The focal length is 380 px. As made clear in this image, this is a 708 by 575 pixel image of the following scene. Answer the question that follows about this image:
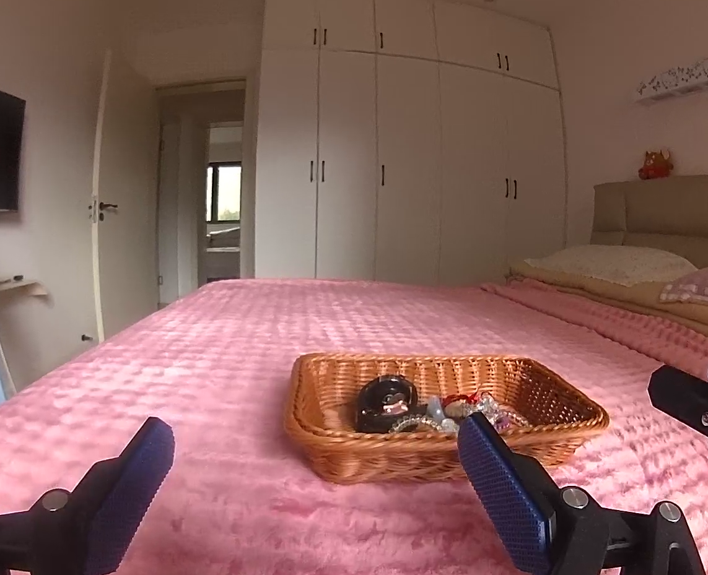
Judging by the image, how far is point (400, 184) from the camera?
2.24 metres

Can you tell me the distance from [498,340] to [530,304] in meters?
0.54

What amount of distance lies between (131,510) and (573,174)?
2849mm

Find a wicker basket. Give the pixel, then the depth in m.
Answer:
(553, 402), 0.359 m

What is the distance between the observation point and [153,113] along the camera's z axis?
2.56 m

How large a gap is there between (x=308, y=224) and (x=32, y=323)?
5.358ft

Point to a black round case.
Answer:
(384,401)

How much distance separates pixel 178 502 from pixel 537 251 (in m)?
2.61

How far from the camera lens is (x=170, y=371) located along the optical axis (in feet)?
1.59

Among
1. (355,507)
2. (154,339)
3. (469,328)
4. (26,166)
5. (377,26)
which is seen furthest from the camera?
(377,26)

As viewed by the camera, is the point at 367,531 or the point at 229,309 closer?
the point at 367,531

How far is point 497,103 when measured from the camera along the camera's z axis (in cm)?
223.4

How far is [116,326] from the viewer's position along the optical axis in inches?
85.20

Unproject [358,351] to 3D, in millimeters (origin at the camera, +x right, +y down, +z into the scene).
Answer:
(8, 107, 632)

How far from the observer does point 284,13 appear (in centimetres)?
198.7

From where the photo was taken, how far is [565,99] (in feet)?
7.25

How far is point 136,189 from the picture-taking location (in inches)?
94.28

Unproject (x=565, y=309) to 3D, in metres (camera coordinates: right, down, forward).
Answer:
(0.669, 0.058, 1.071)
